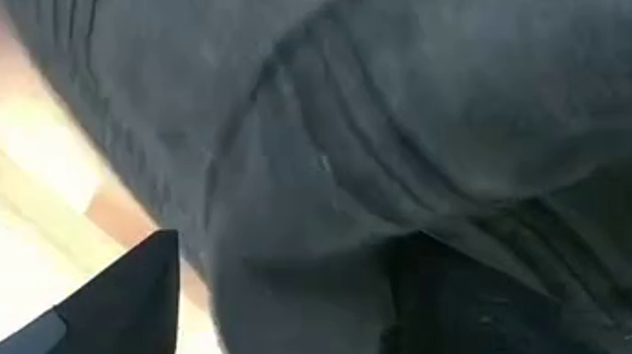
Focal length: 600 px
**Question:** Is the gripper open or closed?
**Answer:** It's hard to tell, because the fabric fills the view and only a dark angular part is clearly visible at the lower left.

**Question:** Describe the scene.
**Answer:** Dark grey fabric with seams and folds fills most of the view, seen very close up. A bright, pale area with some light brown shows at the left, and a dark angular gripper part is in the lower left corner.

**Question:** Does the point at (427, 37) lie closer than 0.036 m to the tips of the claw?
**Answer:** No

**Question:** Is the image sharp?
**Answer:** No, it is rather soft and blurry.

